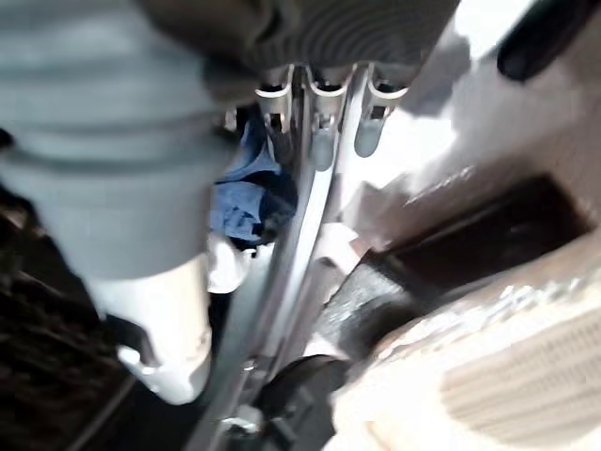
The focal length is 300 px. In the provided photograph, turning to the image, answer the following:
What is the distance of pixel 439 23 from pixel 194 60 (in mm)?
51

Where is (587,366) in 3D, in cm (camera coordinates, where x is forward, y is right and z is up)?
(14.5, 15.0, -6.3)

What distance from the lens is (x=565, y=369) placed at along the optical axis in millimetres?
150

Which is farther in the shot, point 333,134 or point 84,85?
point 333,134

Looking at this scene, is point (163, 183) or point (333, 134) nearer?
point (163, 183)

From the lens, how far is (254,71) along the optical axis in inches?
2.43

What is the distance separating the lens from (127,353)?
10.9 centimetres

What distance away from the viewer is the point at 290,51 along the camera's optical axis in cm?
6.1

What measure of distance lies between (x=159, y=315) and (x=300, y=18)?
0.305 feet

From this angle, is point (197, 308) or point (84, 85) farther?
point (197, 308)

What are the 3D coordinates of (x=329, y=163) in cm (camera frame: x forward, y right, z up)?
(15.1, 2.2, 3.9)

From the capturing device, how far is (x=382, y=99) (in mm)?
117

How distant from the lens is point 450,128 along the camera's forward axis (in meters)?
0.579

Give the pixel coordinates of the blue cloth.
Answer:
(246, 193)

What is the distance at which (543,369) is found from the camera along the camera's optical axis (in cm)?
15.5

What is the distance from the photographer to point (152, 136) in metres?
0.061

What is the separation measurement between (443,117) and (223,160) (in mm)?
631
